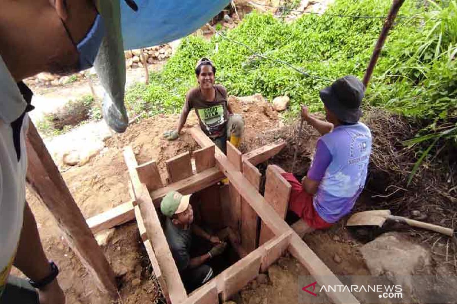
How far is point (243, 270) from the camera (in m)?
1.667
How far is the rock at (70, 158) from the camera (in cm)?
423.4
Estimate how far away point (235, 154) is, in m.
2.301
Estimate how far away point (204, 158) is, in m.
2.473
